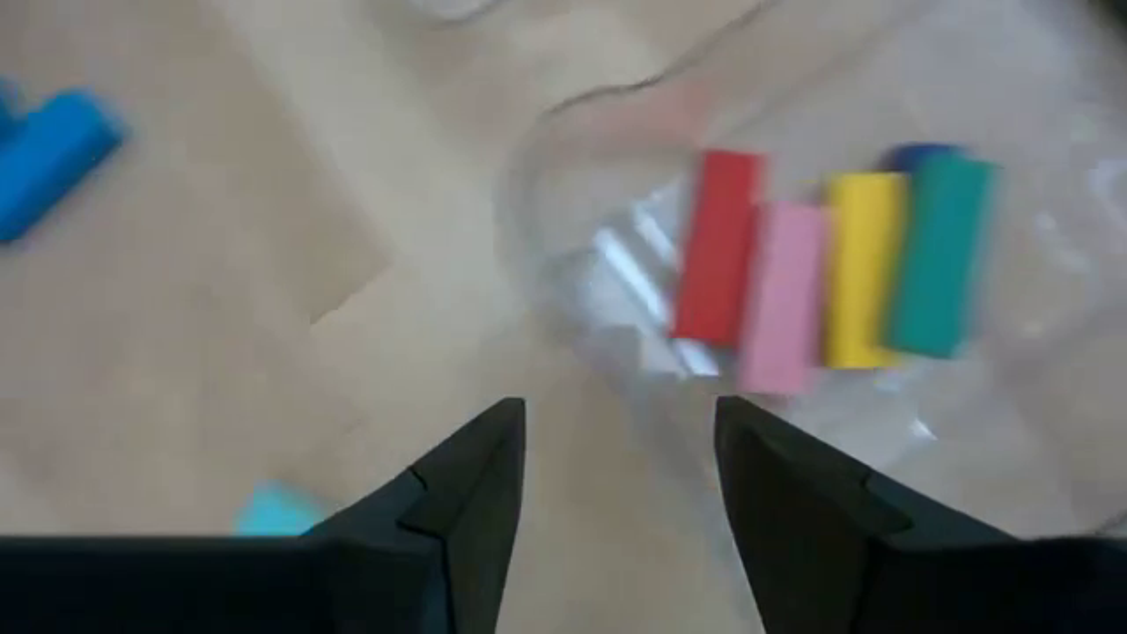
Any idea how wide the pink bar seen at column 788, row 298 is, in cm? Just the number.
2.8

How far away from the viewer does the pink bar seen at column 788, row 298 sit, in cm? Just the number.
21.4

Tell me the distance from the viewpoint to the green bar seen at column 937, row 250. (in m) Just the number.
0.206

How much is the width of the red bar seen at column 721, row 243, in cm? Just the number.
2.5

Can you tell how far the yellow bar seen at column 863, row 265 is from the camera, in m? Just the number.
0.216

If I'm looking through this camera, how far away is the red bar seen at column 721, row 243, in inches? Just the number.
8.7

